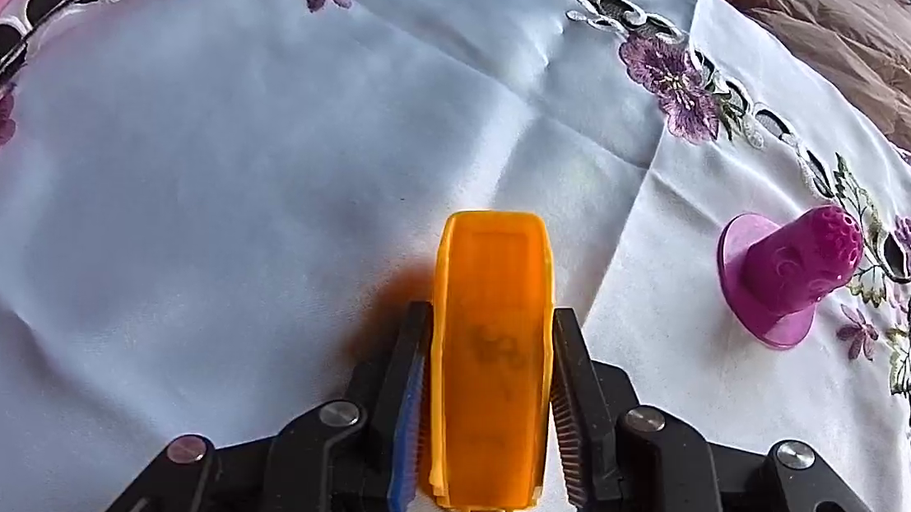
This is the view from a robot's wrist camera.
(1) Measure the width of the orange plastic case from the image.
Solution: 2.5cm
(2) What's the camera's distance to the orange plastic case?
Solution: 9.6cm
